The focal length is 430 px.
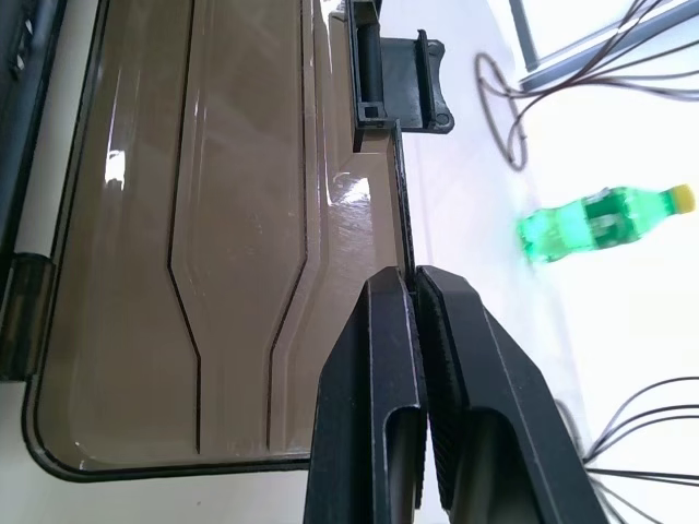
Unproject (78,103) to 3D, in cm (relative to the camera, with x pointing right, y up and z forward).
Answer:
(-8.6, 5.0, 13.6)

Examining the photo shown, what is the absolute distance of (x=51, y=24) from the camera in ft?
0.445

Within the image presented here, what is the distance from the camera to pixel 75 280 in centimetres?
12.0

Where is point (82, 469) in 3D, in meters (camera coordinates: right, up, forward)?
(-0.066, -0.052, 0.105)

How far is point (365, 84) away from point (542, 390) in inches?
3.79

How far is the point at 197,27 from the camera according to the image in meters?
0.164

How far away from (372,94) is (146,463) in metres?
0.117

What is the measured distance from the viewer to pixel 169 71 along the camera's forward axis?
0.155 metres

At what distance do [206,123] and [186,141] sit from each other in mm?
11

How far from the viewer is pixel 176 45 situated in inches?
6.26

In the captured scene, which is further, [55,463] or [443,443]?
[55,463]

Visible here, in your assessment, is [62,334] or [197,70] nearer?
[62,334]

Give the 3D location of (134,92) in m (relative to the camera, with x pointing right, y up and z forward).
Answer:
(-0.073, 0.058, 0.146)

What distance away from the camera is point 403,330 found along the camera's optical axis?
71mm

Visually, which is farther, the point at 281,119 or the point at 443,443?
the point at 281,119

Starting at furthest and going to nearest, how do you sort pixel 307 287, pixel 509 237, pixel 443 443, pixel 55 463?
1. pixel 509 237
2. pixel 307 287
3. pixel 55 463
4. pixel 443 443

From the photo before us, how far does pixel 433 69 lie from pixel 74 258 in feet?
0.394

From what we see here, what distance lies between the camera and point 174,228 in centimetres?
13.8

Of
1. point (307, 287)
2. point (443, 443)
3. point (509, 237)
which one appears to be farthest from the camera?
point (509, 237)

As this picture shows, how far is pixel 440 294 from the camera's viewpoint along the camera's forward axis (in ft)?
0.251

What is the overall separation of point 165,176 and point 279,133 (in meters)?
0.044

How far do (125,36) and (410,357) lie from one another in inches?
6.06

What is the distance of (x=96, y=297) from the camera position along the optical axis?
0.397ft
